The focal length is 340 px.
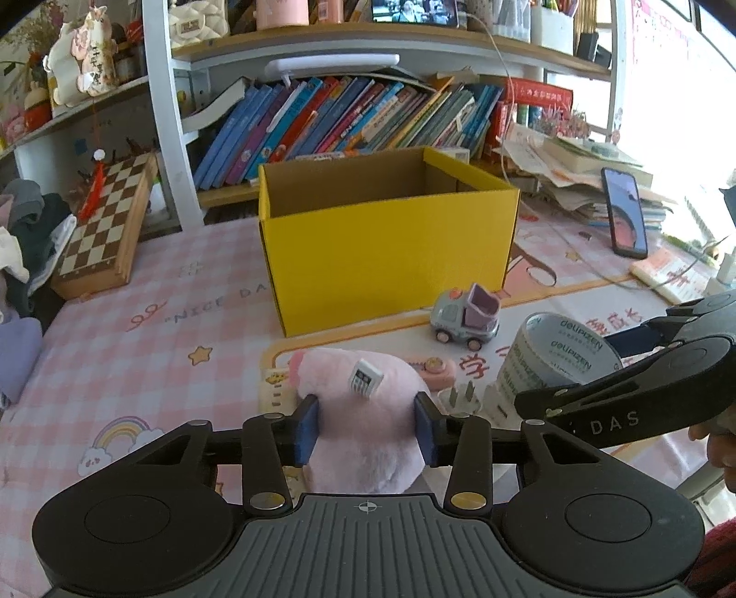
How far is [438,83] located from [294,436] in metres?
0.715

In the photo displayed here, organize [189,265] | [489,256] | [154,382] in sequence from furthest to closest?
[189,265]
[489,256]
[154,382]

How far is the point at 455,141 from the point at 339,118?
246 millimetres

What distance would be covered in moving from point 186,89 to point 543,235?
781mm

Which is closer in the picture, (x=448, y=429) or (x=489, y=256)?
(x=448, y=429)

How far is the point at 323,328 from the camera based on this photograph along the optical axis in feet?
1.039

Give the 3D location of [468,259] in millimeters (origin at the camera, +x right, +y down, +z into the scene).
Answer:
(94, -55, 316)

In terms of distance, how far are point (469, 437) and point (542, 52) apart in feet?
2.423

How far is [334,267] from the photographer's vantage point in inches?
11.02

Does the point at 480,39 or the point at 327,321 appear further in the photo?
the point at 480,39

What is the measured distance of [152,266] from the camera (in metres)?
0.442

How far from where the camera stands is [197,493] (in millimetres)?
58

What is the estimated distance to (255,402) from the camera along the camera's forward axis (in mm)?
255

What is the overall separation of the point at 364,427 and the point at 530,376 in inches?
4.18

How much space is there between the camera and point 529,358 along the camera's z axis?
17.9 centimetres

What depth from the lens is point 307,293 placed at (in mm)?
288

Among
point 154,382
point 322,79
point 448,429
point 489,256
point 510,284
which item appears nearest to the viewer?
point 448,429

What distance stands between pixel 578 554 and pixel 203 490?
0.073m

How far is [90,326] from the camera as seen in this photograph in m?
0.336

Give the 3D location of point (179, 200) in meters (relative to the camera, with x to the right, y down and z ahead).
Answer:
(-0.328, -0.202, 0.503)

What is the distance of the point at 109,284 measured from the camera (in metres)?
0.392

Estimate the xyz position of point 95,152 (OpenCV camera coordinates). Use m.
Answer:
(-0.478, -0.287, 0.403)

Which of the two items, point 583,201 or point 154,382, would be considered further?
point 583,201
